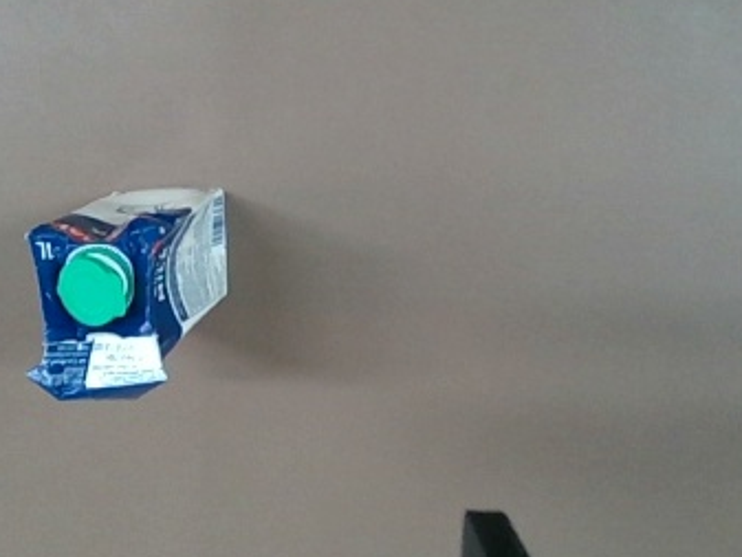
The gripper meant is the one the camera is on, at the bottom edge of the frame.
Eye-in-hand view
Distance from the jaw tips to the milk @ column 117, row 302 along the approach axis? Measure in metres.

roughly 0.204 m

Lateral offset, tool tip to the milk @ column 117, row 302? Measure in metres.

left: 0.055 m

